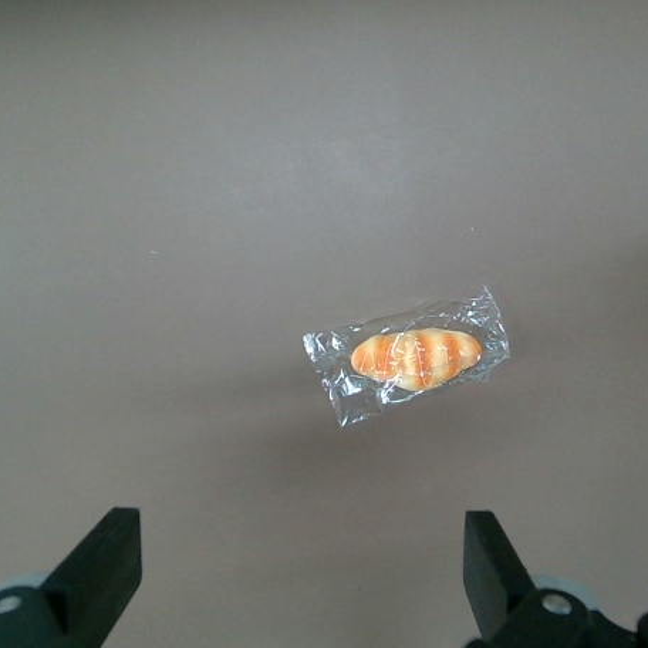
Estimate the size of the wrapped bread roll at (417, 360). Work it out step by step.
Real size ~ 13.6 cm
Edge pixels: (352, 368), (480, 353)
Apparent size = sqrt((480 - 352)**2 + (368 - 353)**2) = 129 px
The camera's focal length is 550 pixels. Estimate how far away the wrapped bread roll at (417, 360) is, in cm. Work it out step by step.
Depth = focal length * real size / apparent size = 550 * 13.6 / 129 = 58.0 cm
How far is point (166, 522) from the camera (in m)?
0.627
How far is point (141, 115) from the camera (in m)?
0.577
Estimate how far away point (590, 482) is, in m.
0.613
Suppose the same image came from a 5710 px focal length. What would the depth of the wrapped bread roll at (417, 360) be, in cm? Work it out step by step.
Depth = focal length * real size / apparent size = 5710 * 13.6 / 129 = 602.0 cm
